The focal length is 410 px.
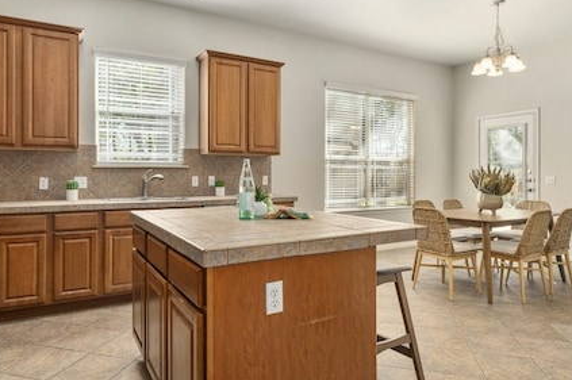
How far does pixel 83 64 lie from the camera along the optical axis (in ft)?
13.2

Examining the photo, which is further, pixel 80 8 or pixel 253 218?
pixel 80 8

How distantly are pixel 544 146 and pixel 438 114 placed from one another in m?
1.66

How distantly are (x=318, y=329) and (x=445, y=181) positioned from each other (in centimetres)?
611

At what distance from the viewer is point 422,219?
410 cm

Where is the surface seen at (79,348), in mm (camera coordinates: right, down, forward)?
(-1434, 1090, 2873)

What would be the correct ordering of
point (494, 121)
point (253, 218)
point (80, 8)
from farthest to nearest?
point (494, 121), point (80, 8), point (253, 218)

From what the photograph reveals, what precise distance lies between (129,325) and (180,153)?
1.95 metres

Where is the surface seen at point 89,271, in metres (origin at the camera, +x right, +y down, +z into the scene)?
(-1.68, 0.69, 3.53)

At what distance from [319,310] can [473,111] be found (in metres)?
6.23

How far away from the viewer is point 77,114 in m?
3.72

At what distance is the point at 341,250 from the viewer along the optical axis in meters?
1.73

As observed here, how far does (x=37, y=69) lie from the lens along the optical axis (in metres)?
3.51

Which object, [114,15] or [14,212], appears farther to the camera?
[114,15]

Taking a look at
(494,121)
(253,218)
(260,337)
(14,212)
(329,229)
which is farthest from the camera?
(494,121)

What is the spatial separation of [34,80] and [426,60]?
572 cm

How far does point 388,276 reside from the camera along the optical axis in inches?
89.5

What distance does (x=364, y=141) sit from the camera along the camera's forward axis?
6217 mm

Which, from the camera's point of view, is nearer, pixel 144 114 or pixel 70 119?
pixel 70 119

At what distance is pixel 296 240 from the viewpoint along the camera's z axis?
1595mm

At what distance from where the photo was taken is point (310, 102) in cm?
560

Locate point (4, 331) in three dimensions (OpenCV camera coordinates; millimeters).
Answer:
(-2137, 1073, 3125)

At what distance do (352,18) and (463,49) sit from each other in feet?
7.37
